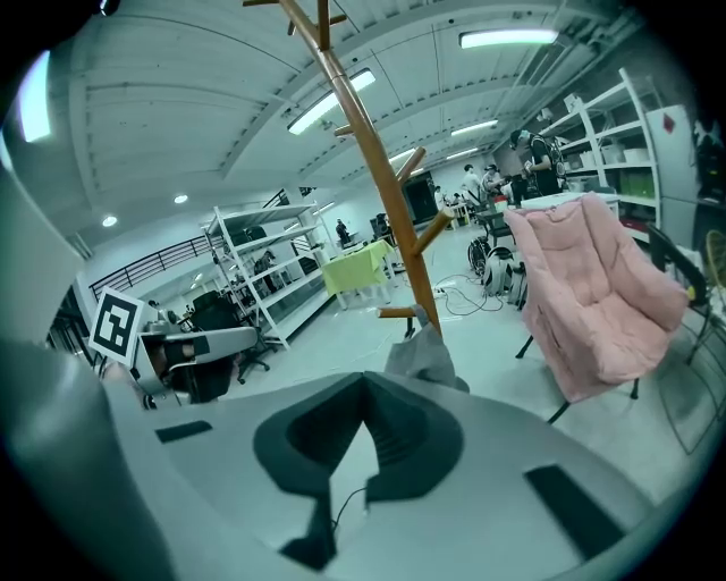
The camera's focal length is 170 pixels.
What depth would a depth sensor at the camera report for the low peg at pixel (397, 313) (meters)? Around 0.26 m
distance from the cap at pixel (422, 354) to the low peg at pixel (397, 313) (meters)? Around 0.07 m
What's the distance to the point at (237, 246) from the camera position (meters)? Around 1.68 m
How far is the point at (469, 343) to the point at (483, 377) (meters)? Around 0.30 m
Need to know if the cap at pixel (422, 354) is further from the camera than the point at (492, 219). True or false? False
